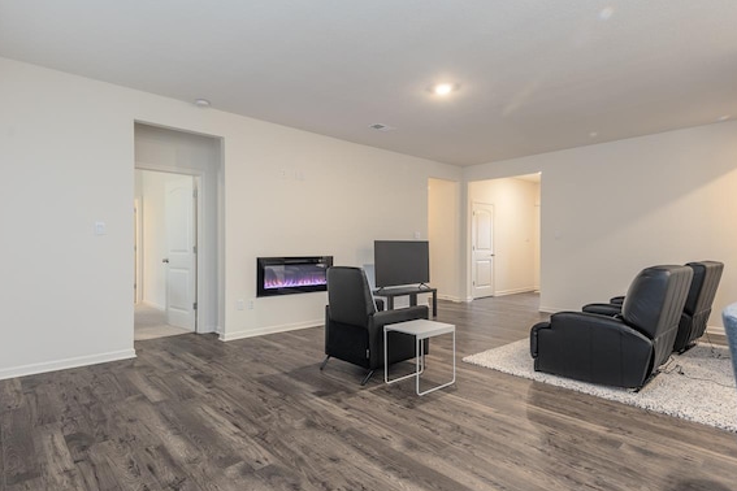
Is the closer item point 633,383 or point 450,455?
point 450,455

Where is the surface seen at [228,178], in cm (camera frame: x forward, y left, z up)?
(487, 171, 81)

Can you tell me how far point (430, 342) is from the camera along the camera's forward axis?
4.81 m

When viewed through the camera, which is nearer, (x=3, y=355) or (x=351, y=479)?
(x=351, y=479)

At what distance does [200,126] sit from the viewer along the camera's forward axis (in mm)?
4626

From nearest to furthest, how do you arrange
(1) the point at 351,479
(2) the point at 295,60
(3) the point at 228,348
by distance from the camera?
(1) the point at 351,479
(2) the point at 295,60
(3) the point at 228,348

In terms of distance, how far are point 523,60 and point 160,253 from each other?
21.2 feet

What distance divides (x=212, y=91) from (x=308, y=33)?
64.8 inches

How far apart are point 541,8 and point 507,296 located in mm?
7066

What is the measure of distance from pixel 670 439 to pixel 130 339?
4606mm

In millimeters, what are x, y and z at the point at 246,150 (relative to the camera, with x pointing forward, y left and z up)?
(5029, 1530, 1190)

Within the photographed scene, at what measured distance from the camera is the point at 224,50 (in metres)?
3.27

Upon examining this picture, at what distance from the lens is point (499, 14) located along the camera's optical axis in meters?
2.73

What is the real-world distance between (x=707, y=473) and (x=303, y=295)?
4493mm

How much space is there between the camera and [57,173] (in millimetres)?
3713

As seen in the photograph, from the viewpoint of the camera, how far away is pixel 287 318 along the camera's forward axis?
5.43 metres

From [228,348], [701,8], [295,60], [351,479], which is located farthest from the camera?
[228,348]

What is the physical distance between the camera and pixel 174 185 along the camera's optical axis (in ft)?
18.8

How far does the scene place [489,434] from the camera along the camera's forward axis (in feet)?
7.93

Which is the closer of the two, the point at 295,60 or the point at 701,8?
the point at 701,8

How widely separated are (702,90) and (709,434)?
134 inches

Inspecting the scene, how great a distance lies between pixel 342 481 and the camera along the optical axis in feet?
6.36

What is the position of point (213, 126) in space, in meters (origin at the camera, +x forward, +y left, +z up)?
(4.75, 1.83, 1.40)
